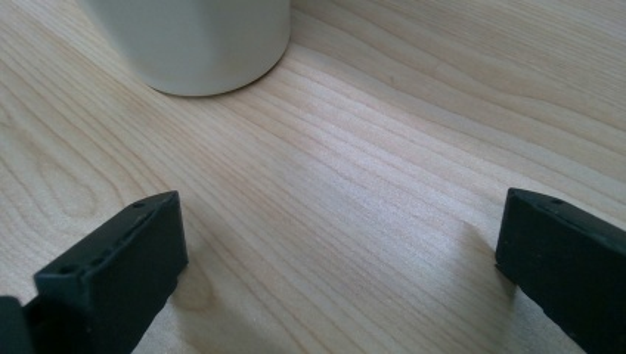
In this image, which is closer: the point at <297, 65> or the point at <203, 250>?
point at <203, 250>

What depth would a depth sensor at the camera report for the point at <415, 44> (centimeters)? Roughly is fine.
13

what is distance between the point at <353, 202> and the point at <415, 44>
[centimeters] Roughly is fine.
8

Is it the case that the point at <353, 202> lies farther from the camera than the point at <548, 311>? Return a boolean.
True

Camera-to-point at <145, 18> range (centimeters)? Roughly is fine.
9

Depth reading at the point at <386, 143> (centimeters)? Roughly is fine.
11

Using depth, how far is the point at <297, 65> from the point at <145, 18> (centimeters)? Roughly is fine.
6

